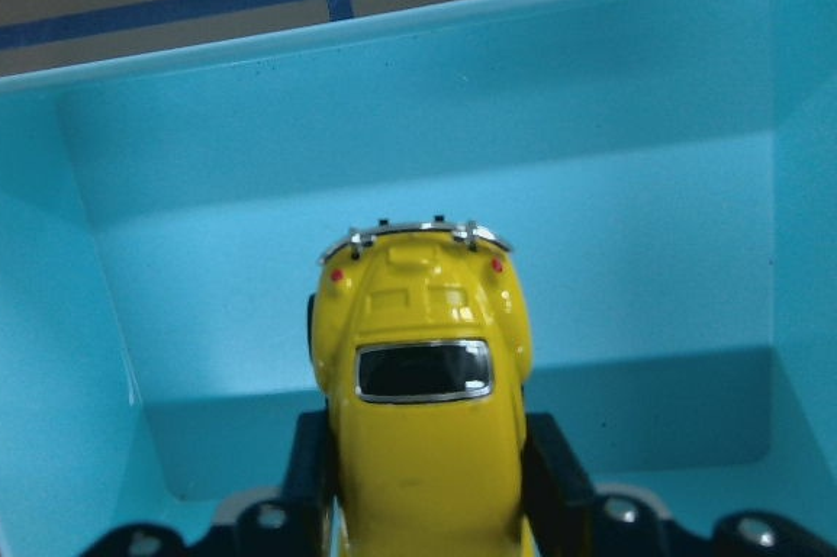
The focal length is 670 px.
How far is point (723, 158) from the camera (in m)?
0.275
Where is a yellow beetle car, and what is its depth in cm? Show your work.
Position in the image: (419, 328)
Endpoints: (319, 386), (521, 386)
Apparent size = 521 - 319 = 202 px
Physical size ≈ 4.2 cm
Distance from the camera = focal length × physical size / apparent size = 670 × 4.2 / 202 = 13.9 cm
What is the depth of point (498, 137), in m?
0.280
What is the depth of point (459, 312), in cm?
13.5
